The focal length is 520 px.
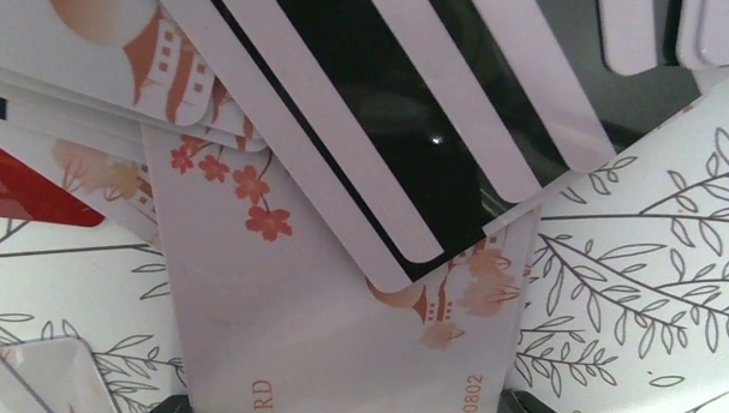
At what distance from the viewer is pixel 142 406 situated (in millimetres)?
89

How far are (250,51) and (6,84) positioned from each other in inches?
1.26

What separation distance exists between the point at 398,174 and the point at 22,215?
0.185ft

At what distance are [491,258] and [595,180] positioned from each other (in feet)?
0.060

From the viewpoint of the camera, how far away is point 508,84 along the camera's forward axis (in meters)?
0.066

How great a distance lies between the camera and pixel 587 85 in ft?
0.219

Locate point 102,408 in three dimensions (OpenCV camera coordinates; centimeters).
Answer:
(-4.8, 3.7, 8.9)

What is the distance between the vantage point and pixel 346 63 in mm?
63

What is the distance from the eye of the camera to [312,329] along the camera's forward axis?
0.265 feet

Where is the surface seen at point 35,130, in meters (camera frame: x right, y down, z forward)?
(-0.044, -0.010, 0.068)

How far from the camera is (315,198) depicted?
6.9 cm

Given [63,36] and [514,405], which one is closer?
[63,36]

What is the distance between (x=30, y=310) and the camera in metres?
0.081

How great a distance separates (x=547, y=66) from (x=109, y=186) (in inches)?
2.41

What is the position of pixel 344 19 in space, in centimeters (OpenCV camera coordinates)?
(-0.2, -2.2, 6.2)

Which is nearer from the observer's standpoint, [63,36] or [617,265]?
[63,36]

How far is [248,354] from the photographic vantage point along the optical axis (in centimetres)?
8.2

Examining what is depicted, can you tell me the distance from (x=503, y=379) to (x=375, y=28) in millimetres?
61

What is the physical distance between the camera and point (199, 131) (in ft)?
0.219

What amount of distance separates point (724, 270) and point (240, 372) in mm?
80

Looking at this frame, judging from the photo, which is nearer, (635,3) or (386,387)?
(635,3)
